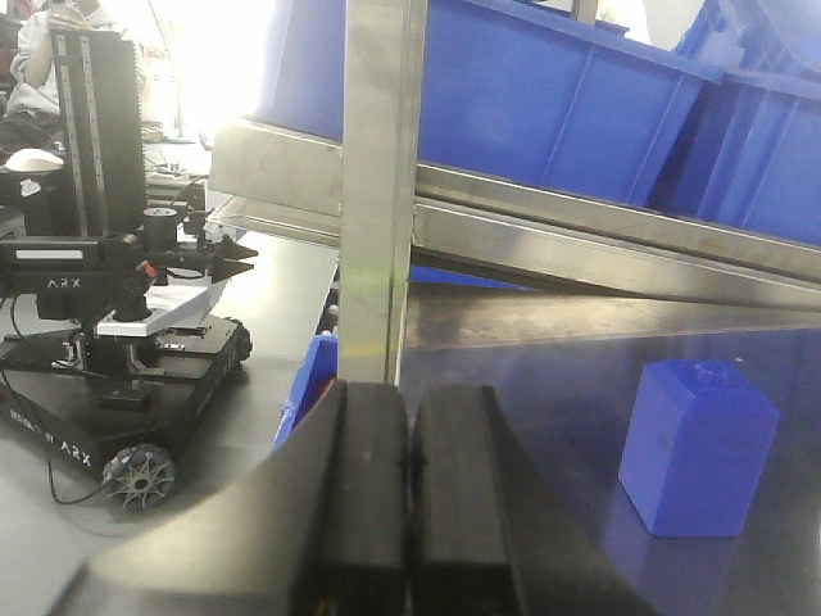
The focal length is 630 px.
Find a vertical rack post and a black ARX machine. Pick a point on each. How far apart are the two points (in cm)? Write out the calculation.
Vertical rack post: pixel (377, 193), depth: about 54.4 cm
Black ARX machine: pixel (128, 334), depth: about 124.2 cm
Gap in the image plane: about 53.4 cm
Depth gap = 124.2 - 54.4 = 69.8 cm
Straight-line distance = sqrt(gap in the image plane^2 + depth gap^2) = sqrt(53.4^2 + 69.8^2) = 87.9 cm
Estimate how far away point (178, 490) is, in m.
1.404
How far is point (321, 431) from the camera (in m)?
0.094
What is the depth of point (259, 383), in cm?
186.8
